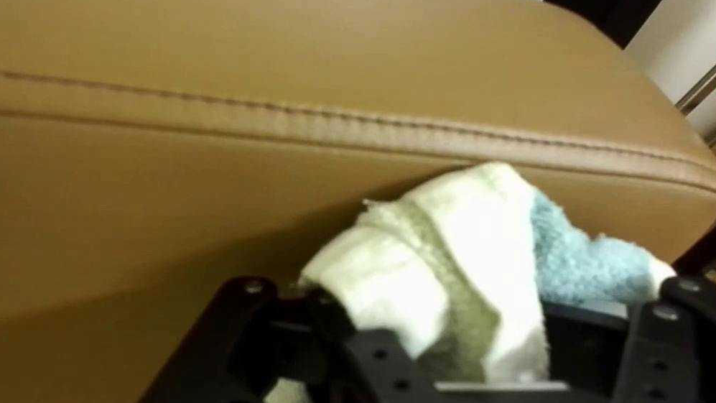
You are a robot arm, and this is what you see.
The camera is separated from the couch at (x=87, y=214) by 11.4 cm.
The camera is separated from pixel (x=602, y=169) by 15.2 cm.
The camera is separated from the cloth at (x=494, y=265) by 12.1 cm.
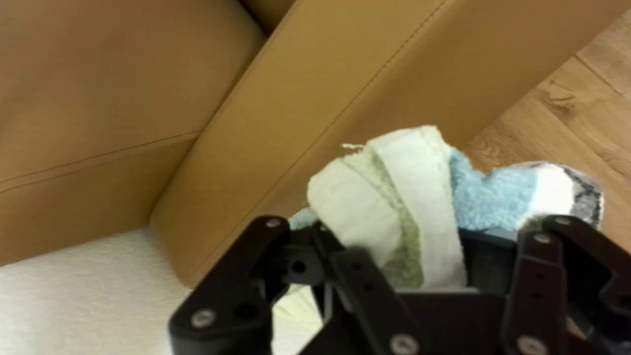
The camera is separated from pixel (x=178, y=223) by 37.5 cm.
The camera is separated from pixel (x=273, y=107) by 30.3 cm.
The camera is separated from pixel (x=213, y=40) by 46.6 cm.
